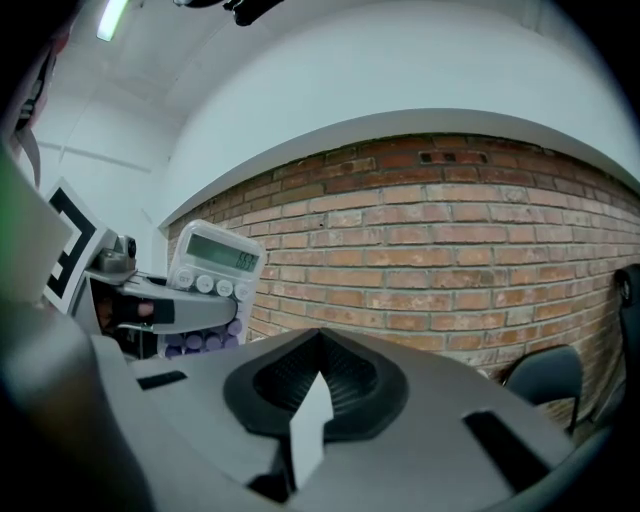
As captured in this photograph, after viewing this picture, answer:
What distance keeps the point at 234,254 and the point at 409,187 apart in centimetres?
44.3

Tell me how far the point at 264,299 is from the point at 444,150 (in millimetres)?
801

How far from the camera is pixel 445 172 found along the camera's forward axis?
0.32 metres

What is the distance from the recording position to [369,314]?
397mm

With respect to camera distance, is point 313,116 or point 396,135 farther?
point 396,135

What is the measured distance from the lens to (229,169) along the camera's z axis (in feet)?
1.61

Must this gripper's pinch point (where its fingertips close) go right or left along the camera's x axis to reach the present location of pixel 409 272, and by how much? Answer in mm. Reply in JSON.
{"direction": "right", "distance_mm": 239}

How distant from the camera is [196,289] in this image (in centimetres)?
11.8

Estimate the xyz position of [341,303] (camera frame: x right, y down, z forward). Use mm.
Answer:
(63, 145, 433)

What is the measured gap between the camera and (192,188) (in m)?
0.65

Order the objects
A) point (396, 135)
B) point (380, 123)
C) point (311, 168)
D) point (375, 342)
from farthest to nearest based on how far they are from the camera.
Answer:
point (311, 168) > point (396, 135) > point (380, 123) > point (375, 342)

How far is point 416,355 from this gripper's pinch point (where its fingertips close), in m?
0.07

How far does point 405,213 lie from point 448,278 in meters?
0.20

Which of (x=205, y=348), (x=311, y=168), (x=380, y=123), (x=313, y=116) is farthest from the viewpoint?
(x=311, y=168)

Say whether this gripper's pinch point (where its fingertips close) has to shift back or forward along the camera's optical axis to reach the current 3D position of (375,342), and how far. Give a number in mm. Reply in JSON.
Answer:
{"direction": "back", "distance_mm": 22}

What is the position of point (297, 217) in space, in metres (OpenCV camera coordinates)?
(-0.080, -0.130, 0.515)

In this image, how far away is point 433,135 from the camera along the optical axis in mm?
322

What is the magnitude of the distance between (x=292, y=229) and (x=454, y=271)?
1.658 feet

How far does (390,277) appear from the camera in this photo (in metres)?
0.38

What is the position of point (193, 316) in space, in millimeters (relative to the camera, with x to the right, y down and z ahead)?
(-102, 50, 95)

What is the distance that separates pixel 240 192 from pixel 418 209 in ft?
2.47

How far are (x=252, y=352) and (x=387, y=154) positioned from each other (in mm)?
536

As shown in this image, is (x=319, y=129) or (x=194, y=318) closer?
(x=194, y=318)

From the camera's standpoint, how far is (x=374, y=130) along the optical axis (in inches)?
12.89

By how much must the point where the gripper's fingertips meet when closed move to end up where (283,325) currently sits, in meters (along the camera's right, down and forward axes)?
(-0.130, 0.210, 0.414)

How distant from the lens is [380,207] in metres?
0.40
